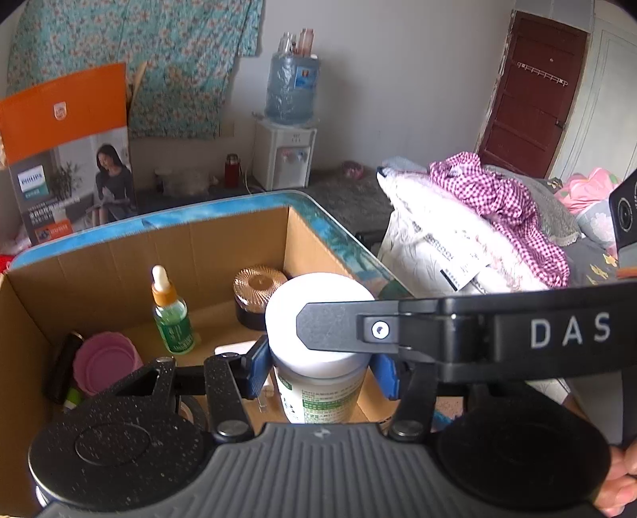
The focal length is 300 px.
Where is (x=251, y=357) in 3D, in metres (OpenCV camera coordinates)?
(-0.026, 0.032, 0.108)

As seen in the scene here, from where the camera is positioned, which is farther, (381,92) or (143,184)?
(381,92)

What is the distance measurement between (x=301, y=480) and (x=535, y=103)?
306.4cm

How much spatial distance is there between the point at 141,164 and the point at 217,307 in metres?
1.446

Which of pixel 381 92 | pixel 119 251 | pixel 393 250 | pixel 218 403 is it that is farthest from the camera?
pixel 381 92

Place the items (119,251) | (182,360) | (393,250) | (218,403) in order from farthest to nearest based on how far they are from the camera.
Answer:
(393,250) > (182,360) > (119,251) > (218,403)

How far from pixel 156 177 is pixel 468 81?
2.531 meters

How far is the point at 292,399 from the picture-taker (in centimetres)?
13.8

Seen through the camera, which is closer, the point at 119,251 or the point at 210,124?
the point at 119,251

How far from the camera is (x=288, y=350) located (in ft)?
0.371

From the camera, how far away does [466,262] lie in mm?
466

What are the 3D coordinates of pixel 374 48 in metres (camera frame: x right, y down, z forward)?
(0.342, -1.435, 1.478)

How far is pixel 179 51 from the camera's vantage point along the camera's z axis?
1.037 metres

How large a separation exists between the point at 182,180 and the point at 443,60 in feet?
6.819

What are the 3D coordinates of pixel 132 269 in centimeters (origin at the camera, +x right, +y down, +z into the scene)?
(-18.0, -0.3, 24.3)

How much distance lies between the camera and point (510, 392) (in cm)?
7.2

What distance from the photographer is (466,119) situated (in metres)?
2.233

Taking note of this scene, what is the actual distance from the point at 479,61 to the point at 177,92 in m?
2.438

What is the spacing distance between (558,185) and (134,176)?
7.159 feet

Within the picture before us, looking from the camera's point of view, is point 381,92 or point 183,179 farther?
point 381,92

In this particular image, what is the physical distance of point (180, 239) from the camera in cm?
25.6

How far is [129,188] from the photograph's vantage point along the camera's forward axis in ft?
2.684

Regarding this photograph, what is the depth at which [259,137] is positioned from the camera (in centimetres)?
150.4
